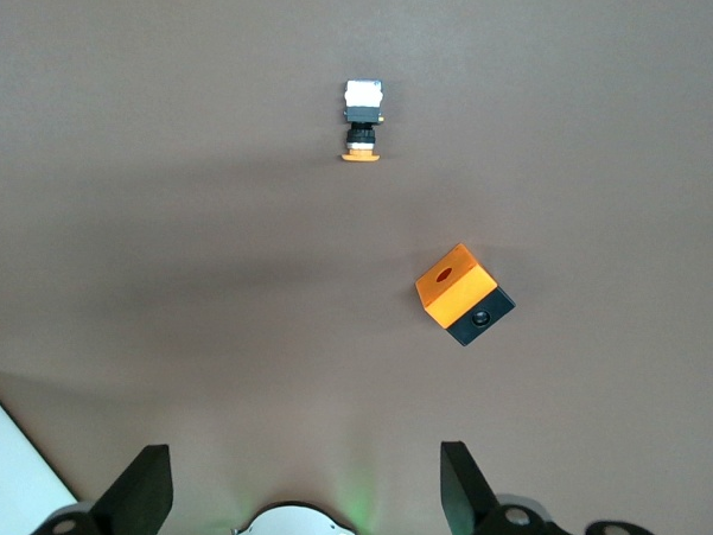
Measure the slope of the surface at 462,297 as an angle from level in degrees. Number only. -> 5
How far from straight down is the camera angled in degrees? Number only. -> 21
